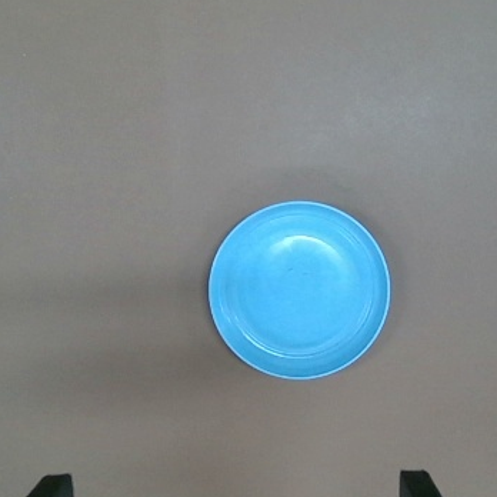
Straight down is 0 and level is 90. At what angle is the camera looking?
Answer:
8 deg
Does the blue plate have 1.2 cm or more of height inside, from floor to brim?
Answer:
yes
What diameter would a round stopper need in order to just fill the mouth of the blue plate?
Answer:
18.3 cm
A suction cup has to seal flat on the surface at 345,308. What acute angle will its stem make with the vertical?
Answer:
10 deg
